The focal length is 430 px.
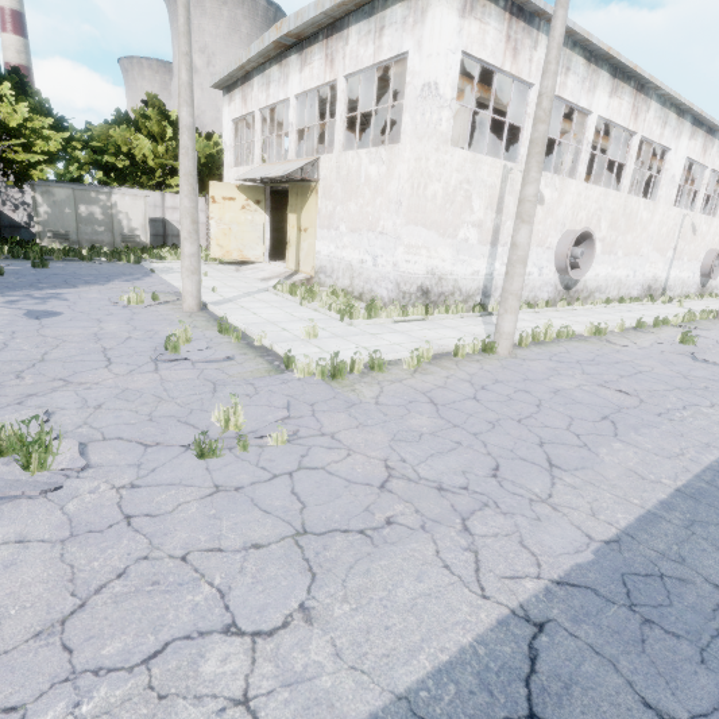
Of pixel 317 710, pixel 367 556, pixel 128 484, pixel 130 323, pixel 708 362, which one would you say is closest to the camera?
pixel 317 710

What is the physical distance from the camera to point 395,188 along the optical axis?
1410 centimetres

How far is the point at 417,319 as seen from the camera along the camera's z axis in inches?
536

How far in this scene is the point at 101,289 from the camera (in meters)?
14.4

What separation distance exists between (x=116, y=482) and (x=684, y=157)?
29.6 meters

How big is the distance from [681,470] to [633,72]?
62.7 ft

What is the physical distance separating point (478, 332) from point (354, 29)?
11.7 m

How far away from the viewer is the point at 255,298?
15.1 m

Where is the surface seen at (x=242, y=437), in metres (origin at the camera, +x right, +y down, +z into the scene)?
(-1.48, 0.99, 5.61)

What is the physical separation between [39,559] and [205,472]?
155cm

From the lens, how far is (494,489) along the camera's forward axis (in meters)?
4.86

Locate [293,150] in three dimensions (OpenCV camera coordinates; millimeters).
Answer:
(-2984, -9586, 19733)

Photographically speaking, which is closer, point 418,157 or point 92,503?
point 92,503

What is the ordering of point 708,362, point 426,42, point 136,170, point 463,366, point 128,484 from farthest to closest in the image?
point 136,170
point 426,42
point 708,362
point 463,366
point 128,484

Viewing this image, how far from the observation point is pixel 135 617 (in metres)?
3.09

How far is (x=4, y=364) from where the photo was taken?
742 centimetres

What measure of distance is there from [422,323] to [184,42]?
9.47 metres

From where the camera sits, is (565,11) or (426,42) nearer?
(565,11)

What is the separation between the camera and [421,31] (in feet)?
40.8

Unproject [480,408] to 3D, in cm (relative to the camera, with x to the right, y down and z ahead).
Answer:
(204, 81, 713)

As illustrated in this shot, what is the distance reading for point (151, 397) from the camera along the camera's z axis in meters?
6.60

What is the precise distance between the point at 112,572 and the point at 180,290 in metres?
13.0

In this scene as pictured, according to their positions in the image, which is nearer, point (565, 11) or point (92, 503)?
point (92, 503)
